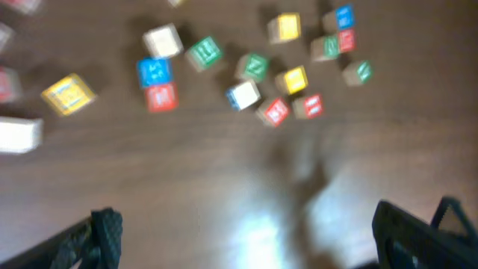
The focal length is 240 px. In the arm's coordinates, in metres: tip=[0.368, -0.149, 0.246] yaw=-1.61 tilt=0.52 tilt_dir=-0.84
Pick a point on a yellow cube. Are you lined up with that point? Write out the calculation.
Yellow cube: at (69, 96)
Where the gripper would land: (166, 141)
Offset right in the picture ≈ -0.104 m
Offset up in the picture ≈ 0.058 m
Picture right, in the arm's axes = (cos(yaw), sin(yaw)) = (cos(-1.61), sin(-1.61)) = (-0.039, -0.999)
Picture up, in the arm's axes = (-sin(yaw), cos(yaw)) = (0.999, -0.039)
Move = offset right × picture right + offset up × picture up = -0.104 × (-0.039, -0.999) + 0.058 × (0.999, -0.039) = (0.062, 0.102) m
Goal = tip + move = (0.368, -0.149) + (0.062, 0.102) = (0.430, -0.047) m
Distance to move = √(0.062² + 0.102²) = 0.119 m
Lined up (within 0.02 m)? 0.119 ≥ 0.02, so no
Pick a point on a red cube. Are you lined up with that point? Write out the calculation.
Red cube: at (161, 98)
Where the gripper would land: (166, 141)
Offset right in the picture ≈ -0.008 m
Offset up in the picture ≈ 0.057 m
Picture right, in the arm's axes = (cos(yaw), sin(yaw)) = (cos(-1.61), sin(-1.61)) = (-0.039, -0.999)
Picture up, in the arm's axes = (-sin(yaw), cos(yaw)) = (0.999, -0.039)
Move = offset right × picture right + offset up × picture up = -0.008 × (-0.039, -0.999) + 0.057 × (0.999, -0.039) = (0.057, 0.006) m
Goal = tip + move = (0.368, -0.149) + (0.057, 0.006) = (0.425, -0.143) m
Distance to move = √(0.057² + 0.006²) = 0.057 m
Lined up (within 0.02 m)? 0.057 ≥ 0.02, so no
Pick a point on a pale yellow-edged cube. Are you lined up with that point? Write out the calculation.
Pale yellow-edged cube: at (291, 79)
Where the gripper would land: (166, 141)
Offset right in the picture ≈ 0.179 m
Offset up in the picture ≈ 0.089 m
Picture right, in the arm's axes = (cos(yaw), sin(yaw)) = (cos(-1.61), sin(-1.61)) = (-0.039, -0.999)
Picture up, in the arm's axes = (-sin(yaw), cos(yaw)) = (0.999, -0.039)
Move = offset right × picture right + offset up × picture up = 0.179 × (-0.039, -0.999) + 0.089 × (0.999, -0.039) = (0.082, -0.182) m
Goal = tip + move = (0.368, -0.149) + (0.082, -0.182) = (0.450, -0.331) m
Distance to move = √(0.082² + (-0.182)²) = 0.200 m
Lined up (within 0.02 m)? 0.200 ≥ 0.02, so no
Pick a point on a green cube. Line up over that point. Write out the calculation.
Green cube: at (252, 66)
Where the gripper would land: (166, 141)
Offset right in the picture ≈ 0.114 m
Offset up in the picture ≈ 0.105 m
Picture right, in the arm's axes = (cos(yaw), sin(yaw)) = (cos(-1.61), sin(-1.61)) = (-0.039, -0.999)
Picture up, in the arm's axes = (-sin(yaw), cos(yaw)) = (0.999, -0.039)
Move = offset right × picture right + offset up × picture up = 0.114 × (-0.039, -0.999) + 0.105 × (0.999, -0.039) = (0.100, -0.118) m
Goal = tip + move = (0.368, -0.149) + (0.100, -0.118) = (0.468, -0.267) m
Distance to move = √(0.100² + (-0.118)²) = 0.155 m
Lined up already (within 0.02 m)? 0.155 ≥ 0.02, so no
